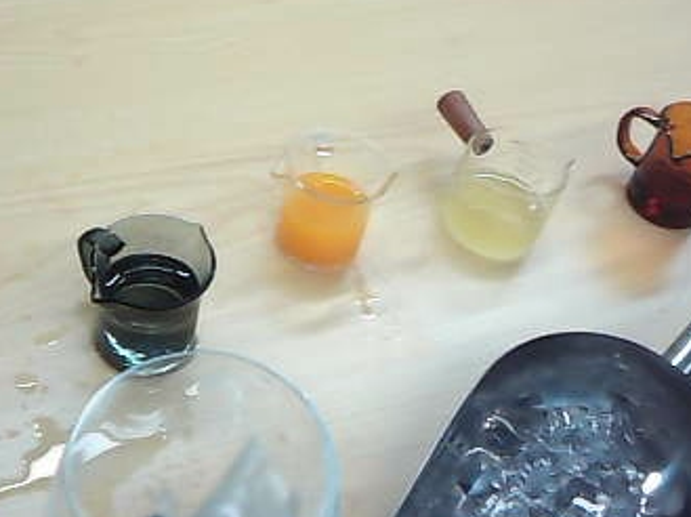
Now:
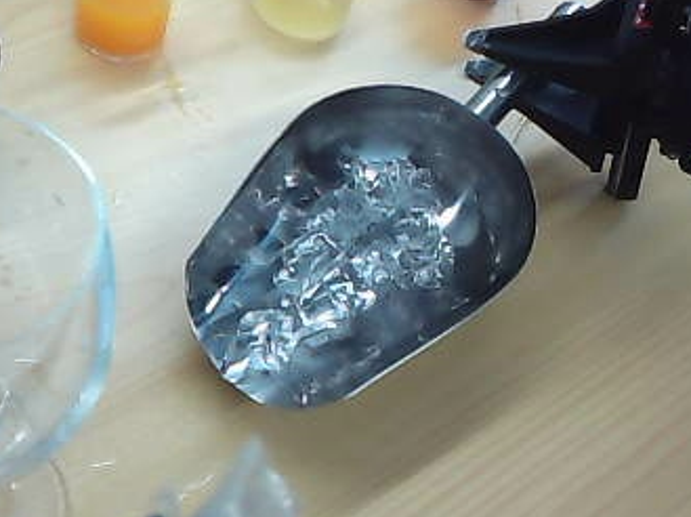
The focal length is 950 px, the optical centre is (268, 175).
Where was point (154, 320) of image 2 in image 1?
out of view
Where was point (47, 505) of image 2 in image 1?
out of view
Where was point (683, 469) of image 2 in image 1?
out of view
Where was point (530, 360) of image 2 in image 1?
out of view
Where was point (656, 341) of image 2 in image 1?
out of view
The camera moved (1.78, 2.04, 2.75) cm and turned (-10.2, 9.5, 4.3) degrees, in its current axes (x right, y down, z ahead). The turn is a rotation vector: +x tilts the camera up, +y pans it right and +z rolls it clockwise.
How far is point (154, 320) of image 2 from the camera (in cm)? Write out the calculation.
In image 1: out of view, so can't triangulate
Depth by eye: about 42.4 cm
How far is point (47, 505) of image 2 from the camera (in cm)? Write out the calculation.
In image 1: out of view, so can't triangulate
Depth by eye: about 36.6 cm
